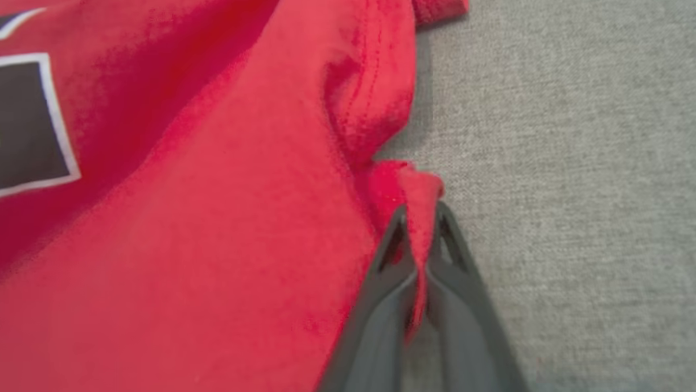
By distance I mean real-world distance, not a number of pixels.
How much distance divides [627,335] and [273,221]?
0.302ft

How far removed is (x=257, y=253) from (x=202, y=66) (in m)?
0.079

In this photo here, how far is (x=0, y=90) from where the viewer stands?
0.131 metres

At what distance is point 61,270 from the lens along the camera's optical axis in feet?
0.470

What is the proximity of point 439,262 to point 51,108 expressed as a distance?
0.429ft

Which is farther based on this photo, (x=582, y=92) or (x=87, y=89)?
(x=87, y=89)

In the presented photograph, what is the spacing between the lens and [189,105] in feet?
0.510

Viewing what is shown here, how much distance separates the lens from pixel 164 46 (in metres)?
0.143

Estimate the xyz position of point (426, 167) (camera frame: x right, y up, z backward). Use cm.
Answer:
(2.3, 0.8, -11.6)

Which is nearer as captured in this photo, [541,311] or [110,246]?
[541,311]

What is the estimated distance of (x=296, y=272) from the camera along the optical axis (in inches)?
4.28

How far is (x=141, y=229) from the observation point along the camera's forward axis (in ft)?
0.434

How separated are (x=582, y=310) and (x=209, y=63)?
146 mm

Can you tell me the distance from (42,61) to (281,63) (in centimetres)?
7.4

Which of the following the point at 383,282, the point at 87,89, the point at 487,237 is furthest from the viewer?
the point at 87,89

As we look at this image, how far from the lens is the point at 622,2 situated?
11.6 cm

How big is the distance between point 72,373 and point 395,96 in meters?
0.123

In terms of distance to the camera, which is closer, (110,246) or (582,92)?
(582,92)

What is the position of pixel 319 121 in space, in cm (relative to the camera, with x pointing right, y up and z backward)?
(-0.8, 2.2, -11.8)

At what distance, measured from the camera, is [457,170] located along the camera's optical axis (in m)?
0.112

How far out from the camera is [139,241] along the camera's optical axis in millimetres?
131

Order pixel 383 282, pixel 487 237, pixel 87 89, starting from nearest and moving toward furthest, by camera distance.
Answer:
pixel 383 282 → pixel 487 237 → pixel 87 89

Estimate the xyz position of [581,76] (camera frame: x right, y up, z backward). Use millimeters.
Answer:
(70, 36, -109)
